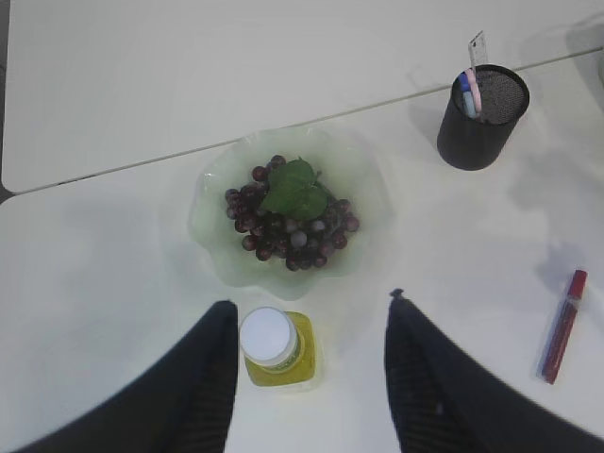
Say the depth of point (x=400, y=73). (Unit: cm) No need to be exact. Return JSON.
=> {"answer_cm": 68}
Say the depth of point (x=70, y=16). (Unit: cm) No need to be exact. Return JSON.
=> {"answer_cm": 79}
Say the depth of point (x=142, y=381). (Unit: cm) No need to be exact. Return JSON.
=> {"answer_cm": 8}
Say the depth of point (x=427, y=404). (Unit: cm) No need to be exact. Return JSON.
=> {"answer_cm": 9}
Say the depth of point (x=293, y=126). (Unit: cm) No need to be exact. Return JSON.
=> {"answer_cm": 59}
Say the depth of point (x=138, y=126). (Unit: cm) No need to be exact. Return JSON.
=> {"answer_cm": 68}
